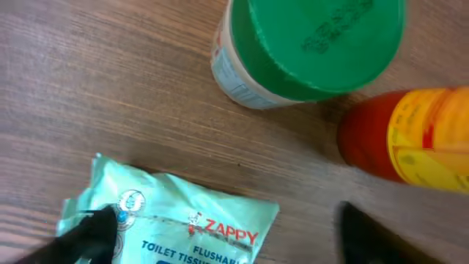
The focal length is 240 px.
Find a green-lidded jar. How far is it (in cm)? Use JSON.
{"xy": [302, 50], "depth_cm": 8.6}
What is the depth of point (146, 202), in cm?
13.0
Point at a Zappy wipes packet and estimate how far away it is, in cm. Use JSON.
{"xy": [191, 224], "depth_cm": 13.5}
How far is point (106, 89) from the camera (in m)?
0.146
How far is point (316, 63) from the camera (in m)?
0.088
